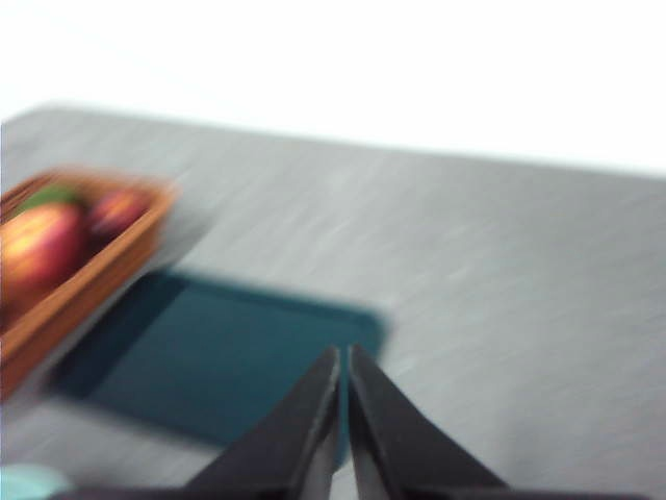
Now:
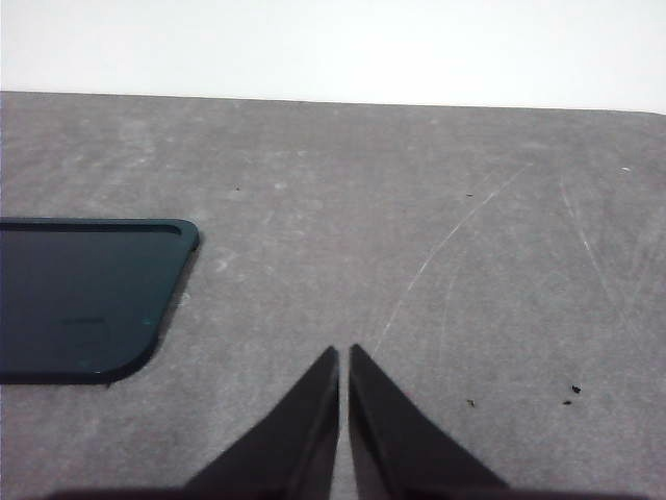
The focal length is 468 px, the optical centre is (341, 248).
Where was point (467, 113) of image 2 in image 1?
out of view
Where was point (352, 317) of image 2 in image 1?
[518, 459]
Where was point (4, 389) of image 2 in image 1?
hidden
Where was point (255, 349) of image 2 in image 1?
hidden
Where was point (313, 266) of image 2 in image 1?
[486, 385]
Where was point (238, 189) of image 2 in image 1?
[422, 272]
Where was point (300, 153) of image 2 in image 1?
[483, 231]
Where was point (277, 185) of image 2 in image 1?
[457, 273]
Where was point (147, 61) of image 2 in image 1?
[351, 114]
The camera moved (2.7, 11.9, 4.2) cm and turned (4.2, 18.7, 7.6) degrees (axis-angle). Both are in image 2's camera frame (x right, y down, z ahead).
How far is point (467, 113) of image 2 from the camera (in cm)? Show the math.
In image 1: out of view, so can't triangulate
Depth ≈ 67.3 cm
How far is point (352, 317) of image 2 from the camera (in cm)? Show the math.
In image 1: (518, 459)
Lens distortion: small
Corrected for the turn = (518, 459) rotated by (-4.2, -18.7, -7.6) degrees = (388, 469)
Shift in y = 469 − 317 = 152 px
Pixels from centre = 469 − 248 = 221 px
Depth = (focal length × move down − pixels from centre × move ahead) ÷ shift = (468 × 11.9 − 221 × 4.2) ÷ 152 = (5569.2 − 928.2) ÷ 152 = 4641 ÷ 152 = 30.5 cm
